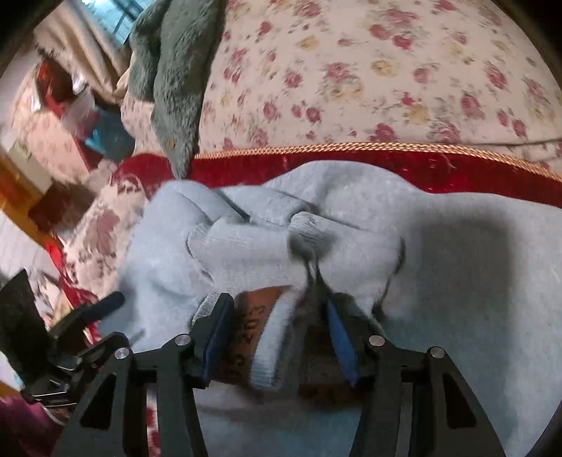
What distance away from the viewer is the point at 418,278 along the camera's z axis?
0.094 m

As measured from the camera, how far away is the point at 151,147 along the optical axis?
1.723ft

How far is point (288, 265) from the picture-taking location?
104mm

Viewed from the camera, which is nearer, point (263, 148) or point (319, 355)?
point (319, 355)

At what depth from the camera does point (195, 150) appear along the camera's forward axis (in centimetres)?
39.5

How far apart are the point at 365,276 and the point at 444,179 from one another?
6.43 inches

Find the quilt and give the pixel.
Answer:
(386, 70)

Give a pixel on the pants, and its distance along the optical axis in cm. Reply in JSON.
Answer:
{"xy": [439, 267], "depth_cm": 8.9}

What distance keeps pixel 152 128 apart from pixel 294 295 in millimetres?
630

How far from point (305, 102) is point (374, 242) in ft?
0.725

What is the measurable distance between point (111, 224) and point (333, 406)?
60.3cm

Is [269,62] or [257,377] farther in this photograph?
[269,62]

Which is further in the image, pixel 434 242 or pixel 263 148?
pixel 263 148

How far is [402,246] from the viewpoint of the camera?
0.332ft

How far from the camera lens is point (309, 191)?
0.151m

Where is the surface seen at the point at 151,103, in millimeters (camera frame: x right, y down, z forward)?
(-370, -405, 452)

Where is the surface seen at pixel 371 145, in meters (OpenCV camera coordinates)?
(0.108, -0.112, 0.214)

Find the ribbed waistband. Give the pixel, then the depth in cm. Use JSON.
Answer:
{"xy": [246, 243], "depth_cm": 10.9}

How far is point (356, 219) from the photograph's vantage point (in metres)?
0.131

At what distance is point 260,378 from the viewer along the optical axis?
0.253 feet
